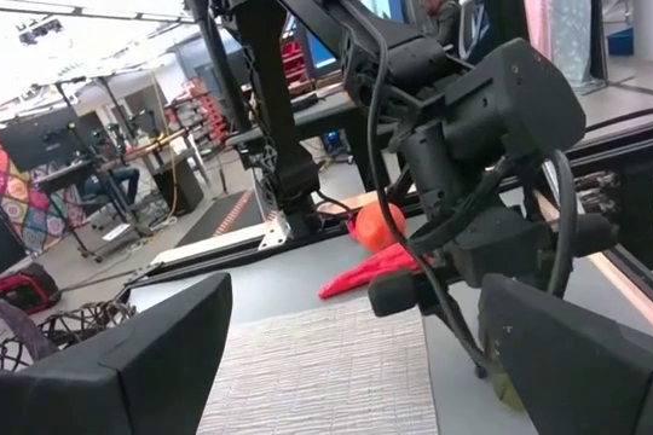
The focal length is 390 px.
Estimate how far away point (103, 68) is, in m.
4.384
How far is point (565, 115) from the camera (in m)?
0.232
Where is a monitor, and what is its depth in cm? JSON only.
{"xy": [38, 140], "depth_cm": 357.3}
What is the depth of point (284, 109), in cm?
54.0
